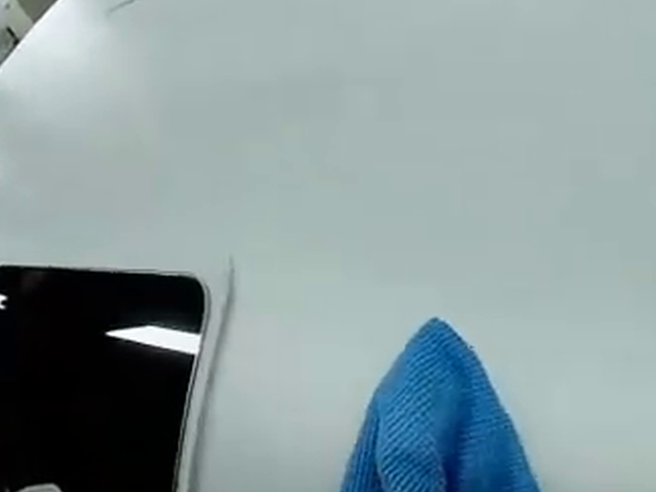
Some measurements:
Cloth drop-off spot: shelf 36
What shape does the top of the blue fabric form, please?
A pointed peak
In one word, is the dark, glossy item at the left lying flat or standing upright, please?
Flat
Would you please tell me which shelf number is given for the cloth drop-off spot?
The cloth drop-off spot is shelf 36.
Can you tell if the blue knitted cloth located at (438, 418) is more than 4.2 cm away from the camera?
yes
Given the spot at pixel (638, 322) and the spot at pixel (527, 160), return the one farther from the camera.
the spot at pixel (527, 160)
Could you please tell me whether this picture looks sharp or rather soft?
The picture looks rather soft and slightly blurry.
